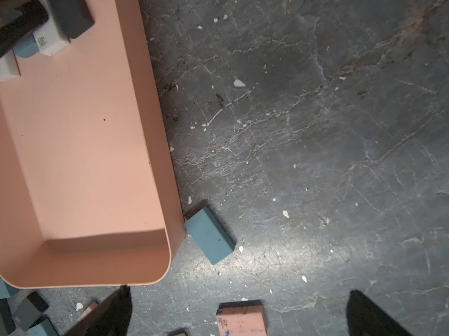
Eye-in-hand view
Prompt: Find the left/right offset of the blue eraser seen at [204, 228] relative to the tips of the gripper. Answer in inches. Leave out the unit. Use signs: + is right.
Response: -1.4

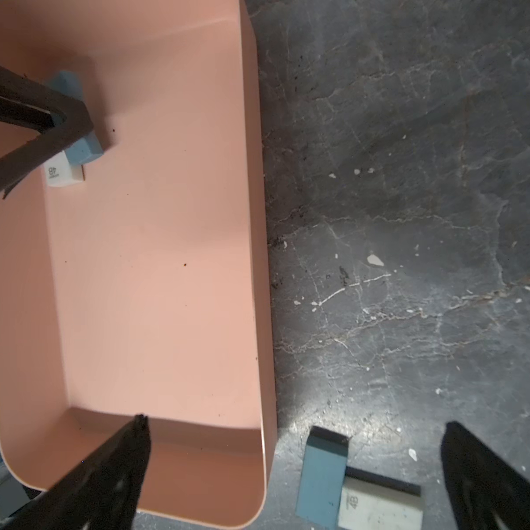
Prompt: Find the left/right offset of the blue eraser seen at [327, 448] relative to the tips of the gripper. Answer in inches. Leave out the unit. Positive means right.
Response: 0.6

